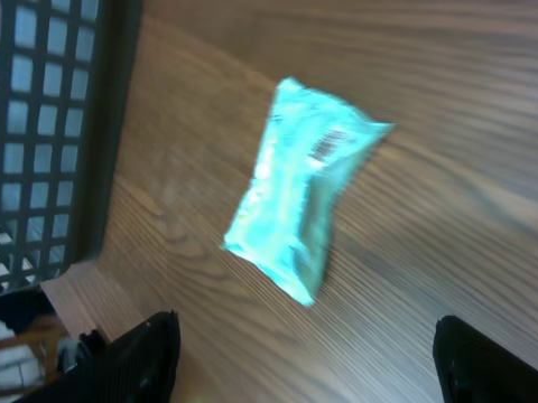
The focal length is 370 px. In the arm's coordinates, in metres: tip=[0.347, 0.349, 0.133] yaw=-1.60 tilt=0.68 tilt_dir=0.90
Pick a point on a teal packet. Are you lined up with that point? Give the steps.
Teal packet: at (322, 136)
Where the gripper would land if lowered straight down: (436, 252)
Gap right in the picture ≈ -0.063 m
Gap up in the picture ≈ 0.068 m
Picture right, in the arm's axes = (cos(yaw), sin(yaw)) = (cos(-1.60), sin(-1.60)) = (-0.029, -1.000)
Picture up, in the arm's axes = (-sin(yaw), cos(yaw)) = (1.000, -0.029)
Move = gap right × picture right + gap up × picture up = -0.063 × (-0.029, -1.000) + 0.068 × (1.000, -0.029) = (0.070, 0.061) m
Goal = tip + move = (0.347, 0.349) + (0.070, 0.061) = (0.417, 0.410) m
Distance to move = √(0.070² + 0.061²) = 0.093 m
Lined up (within 0.02 m)? 0.093 ≥ 0.02, so no
